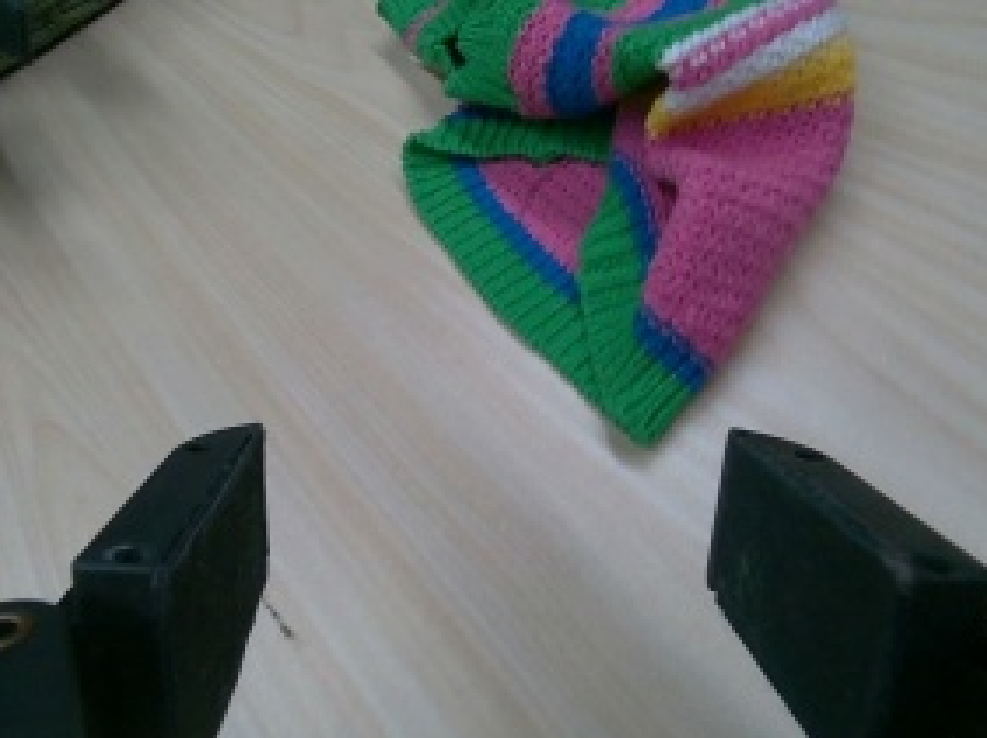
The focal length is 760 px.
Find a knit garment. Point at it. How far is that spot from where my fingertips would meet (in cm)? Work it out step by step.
Where the fingertips would meet: pixel (475, 464), depth ~ 11.2 cm
Knit garment: pixel (638, 194), depth ~ 20.8 cm
Ahead = object depth - fingertip depth = 20.8 - 11.2 = 9.6 cm
Right of the fingertips ~ 5.2 cm
Down from the fingertips ~ -6.8 cm
Straight-line distance = sqrt(ahead**2 + right**2 + down**2) = sqrt(9.6**2 + 5.2**2 + (-6.8)**2) = 12.9 cm
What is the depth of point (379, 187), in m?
0.260
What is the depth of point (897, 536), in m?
0.070
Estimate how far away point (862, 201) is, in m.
0.207
